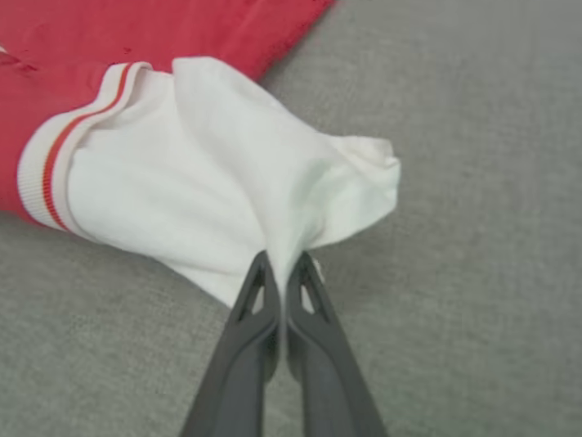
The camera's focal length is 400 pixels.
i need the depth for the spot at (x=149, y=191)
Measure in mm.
139 mm
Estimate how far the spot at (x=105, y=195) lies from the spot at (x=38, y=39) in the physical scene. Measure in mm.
145 mm
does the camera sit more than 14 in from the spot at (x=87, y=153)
nope
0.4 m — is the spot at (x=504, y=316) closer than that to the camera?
yep
